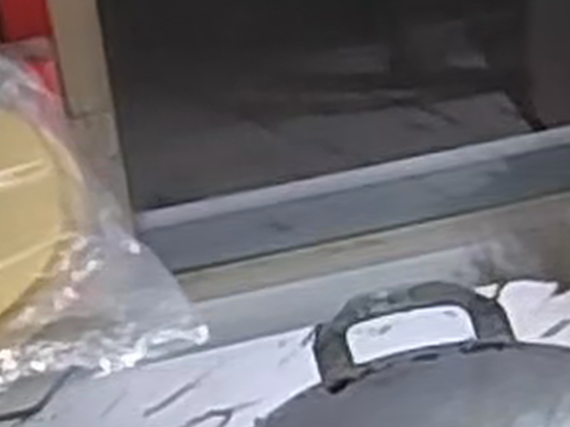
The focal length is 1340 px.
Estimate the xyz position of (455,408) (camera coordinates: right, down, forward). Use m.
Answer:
(0.089, 0.102, 0.700)

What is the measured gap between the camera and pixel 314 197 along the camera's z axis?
1.05m

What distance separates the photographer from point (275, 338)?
95.0 centimetres

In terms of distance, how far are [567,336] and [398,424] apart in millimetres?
279

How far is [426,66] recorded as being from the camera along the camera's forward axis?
1206 millimetres

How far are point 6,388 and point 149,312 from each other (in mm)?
72

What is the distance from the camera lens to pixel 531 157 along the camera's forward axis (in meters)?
1.07

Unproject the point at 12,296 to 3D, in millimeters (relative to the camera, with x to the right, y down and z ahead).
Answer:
(-116, 36, 565)

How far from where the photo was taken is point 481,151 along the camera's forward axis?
1.08 m

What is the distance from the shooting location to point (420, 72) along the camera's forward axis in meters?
1.20

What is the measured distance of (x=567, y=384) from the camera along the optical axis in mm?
704

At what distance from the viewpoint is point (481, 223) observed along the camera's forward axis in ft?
3.36

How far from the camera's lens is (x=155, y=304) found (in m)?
0.60

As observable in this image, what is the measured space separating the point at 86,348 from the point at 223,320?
373 millimetres

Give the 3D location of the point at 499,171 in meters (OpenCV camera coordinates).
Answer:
(0.169, -0.033, 1.062)
